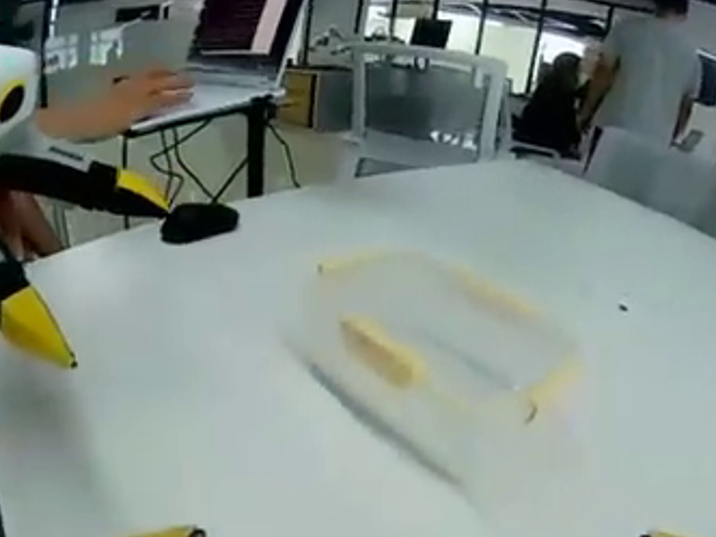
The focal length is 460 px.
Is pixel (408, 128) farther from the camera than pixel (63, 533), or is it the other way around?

Pixel (408, 128)

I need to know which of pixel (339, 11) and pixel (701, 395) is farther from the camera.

Pixel (339, 11)

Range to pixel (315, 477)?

246mm

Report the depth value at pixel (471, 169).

883mm

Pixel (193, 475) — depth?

240mm

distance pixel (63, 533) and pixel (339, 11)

5980mm

